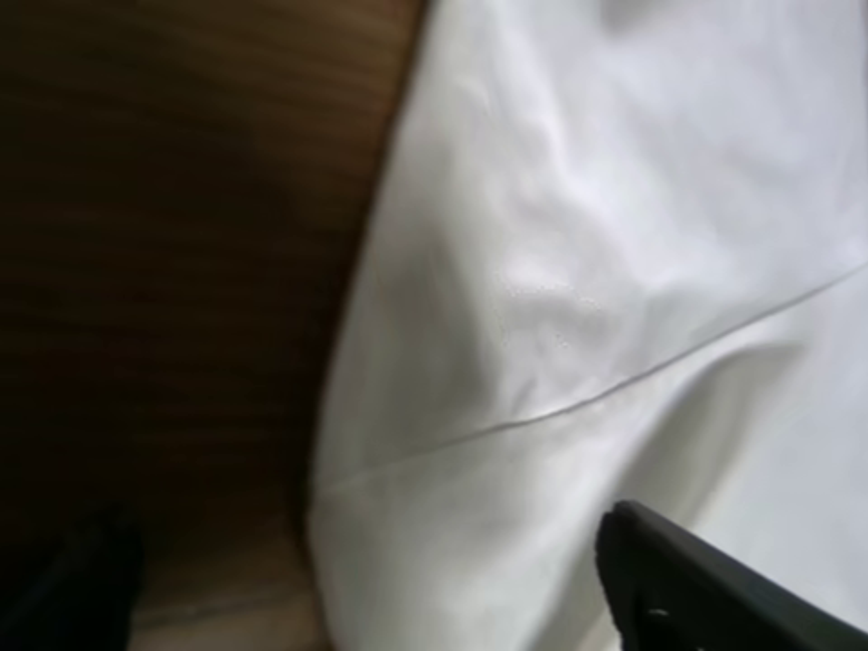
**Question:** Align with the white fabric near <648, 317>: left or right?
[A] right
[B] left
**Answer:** A

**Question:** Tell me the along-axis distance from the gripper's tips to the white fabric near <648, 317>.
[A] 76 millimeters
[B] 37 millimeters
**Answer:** A

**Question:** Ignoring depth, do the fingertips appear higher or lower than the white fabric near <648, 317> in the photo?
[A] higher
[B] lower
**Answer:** B

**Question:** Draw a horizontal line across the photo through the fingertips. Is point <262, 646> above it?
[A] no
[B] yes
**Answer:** A

